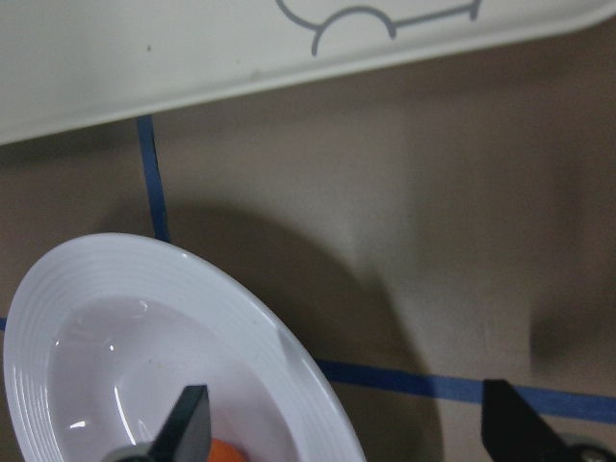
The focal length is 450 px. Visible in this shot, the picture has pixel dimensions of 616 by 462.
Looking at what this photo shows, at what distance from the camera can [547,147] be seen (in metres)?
0.140

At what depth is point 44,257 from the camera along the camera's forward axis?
0.211 m

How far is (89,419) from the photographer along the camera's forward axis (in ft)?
0.831

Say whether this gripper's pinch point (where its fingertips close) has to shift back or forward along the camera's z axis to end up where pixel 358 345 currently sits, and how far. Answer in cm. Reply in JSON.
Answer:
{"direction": "forward", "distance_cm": 2.5}

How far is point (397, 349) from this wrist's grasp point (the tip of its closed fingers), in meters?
0.031

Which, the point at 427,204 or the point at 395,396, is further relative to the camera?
the point at 395,396

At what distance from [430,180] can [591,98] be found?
0.053 m

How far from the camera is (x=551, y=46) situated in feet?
0.440

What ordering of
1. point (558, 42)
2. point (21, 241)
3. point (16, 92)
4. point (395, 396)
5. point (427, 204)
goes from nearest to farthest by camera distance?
1. point (558, 42)
2. point (427, 204)
3. point (395, 396)
4. point (16, 92)
5. point (21, 241)

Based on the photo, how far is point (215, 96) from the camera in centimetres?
18.6

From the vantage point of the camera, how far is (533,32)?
132mm

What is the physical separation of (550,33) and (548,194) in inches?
1.91

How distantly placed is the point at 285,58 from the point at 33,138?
163mm

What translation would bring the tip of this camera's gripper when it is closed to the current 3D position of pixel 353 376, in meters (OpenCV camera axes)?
(0.007, 0.004, 0.030)

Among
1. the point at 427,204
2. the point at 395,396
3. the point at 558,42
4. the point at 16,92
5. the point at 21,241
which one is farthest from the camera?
the point at 21,241

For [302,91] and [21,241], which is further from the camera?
[21,241]

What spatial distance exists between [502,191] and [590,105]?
3.5 cm

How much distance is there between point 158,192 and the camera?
8.53 inches

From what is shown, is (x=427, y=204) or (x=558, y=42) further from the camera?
(x=427, y=204)

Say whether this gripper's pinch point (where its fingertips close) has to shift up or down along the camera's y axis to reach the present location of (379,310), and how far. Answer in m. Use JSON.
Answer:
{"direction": "up", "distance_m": 0.026}

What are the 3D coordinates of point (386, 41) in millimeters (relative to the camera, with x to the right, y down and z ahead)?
(26, -65, 153)

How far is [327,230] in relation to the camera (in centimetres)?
18.1

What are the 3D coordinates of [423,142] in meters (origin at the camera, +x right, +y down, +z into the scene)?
(0.040, -0.031, 0.157)

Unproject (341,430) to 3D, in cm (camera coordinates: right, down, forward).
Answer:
(1.1, 7.0, 15.8)

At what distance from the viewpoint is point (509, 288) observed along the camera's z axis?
6.08 inches

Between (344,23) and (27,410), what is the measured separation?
264 millimetres

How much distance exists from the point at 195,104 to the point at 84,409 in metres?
0.183
